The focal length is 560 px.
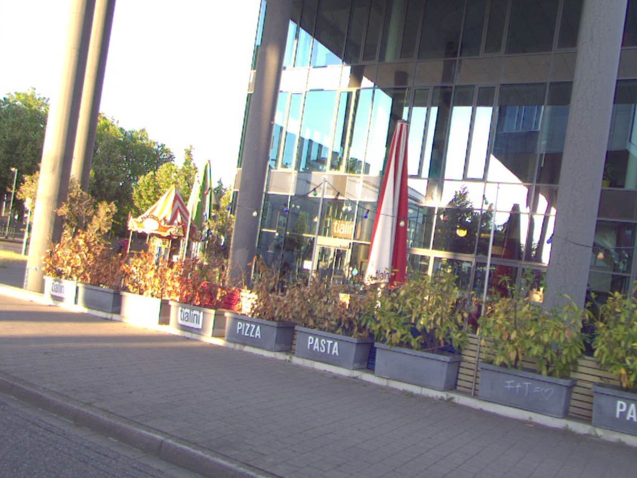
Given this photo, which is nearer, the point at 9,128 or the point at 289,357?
the point at 289,357

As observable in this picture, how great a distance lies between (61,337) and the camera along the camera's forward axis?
7703 mm

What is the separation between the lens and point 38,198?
42.7ft

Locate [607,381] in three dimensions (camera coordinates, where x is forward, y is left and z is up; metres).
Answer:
(5.94, -3.21, -1.52)

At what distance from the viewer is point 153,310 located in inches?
374

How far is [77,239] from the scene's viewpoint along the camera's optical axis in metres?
13.4

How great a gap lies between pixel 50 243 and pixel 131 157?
6820 centimetres

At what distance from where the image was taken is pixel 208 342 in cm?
878

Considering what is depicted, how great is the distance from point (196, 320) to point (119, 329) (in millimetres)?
1246

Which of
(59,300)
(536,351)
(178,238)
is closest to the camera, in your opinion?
(536,351)

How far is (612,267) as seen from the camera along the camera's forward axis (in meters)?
16.6

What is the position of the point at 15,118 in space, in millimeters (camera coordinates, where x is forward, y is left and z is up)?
(62705, 31795, 12121)

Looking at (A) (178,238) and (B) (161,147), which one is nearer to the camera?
(A) (178,238)

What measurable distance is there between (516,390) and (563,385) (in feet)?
1.67

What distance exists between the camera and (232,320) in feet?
28.2

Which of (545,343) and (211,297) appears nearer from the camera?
(545,343)

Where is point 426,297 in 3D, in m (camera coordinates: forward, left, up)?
(7.09, -1.40, -0.73)

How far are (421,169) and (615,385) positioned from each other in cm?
1135

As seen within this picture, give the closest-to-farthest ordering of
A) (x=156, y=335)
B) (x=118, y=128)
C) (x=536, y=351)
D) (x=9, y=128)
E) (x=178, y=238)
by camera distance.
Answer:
(x=536, y=351), (x=156, y=335), (x=178, y=238), (x=9, y=128), (x=118, y=128)

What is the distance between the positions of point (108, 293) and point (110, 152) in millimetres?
66065

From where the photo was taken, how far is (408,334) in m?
7.08

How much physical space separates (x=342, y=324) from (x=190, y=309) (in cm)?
260

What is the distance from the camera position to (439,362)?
6.62 m
